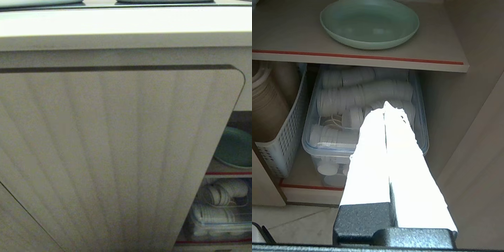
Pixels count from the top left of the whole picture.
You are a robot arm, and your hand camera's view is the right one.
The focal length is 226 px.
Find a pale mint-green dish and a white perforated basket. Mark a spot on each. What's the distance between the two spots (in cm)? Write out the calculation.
Pale mint-green dish: at (369, 22), depth ≈ 49.4 cm
White perforated basket: at (280, 150), depth ≈ 61.2 cm
Gap across the image ≈ 38.0 cm
Depth gap = 61.2 - 49.4 = 11.8 cm
Distance = √(gap across the image² + depth gap²) = √(38.0² + 11.8²) = 39.8 cm
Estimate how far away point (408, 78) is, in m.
0.715
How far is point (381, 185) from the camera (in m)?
0.078
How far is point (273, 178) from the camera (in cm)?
57.0
